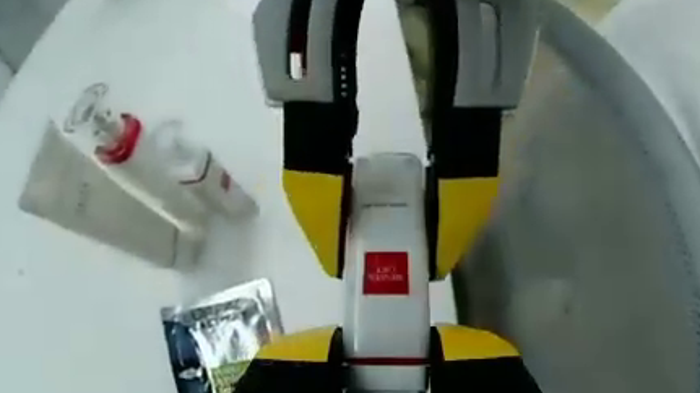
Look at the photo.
Would the small red square label @ <385, 268> go between two walls 3.4 centimeters apart? Answer yes or no.

yes

Guess how far the small red square label @ <385, 268> is from the lens.

11.3 centimeters

